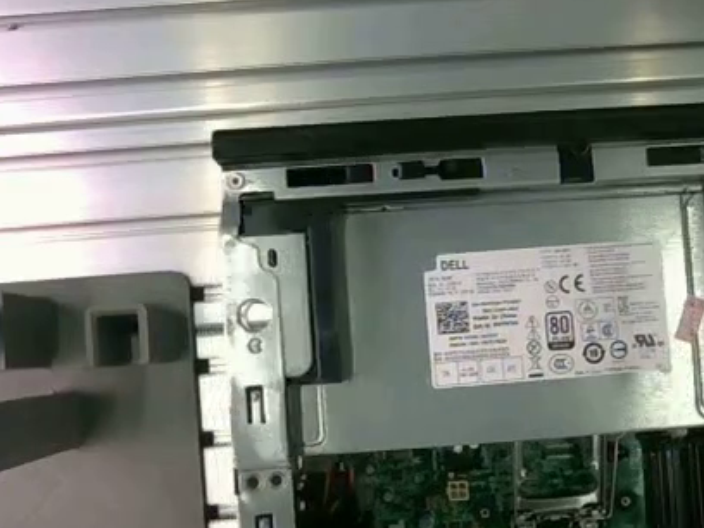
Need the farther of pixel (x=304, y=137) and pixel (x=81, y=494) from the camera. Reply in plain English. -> Pixel (x=81, y=494) is farther.
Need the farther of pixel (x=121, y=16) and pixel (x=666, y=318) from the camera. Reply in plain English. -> Pixel (x=121, y=16) is farther.
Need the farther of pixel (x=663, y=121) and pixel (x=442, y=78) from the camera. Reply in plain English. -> Pixel (x=442, y=78) is farther.
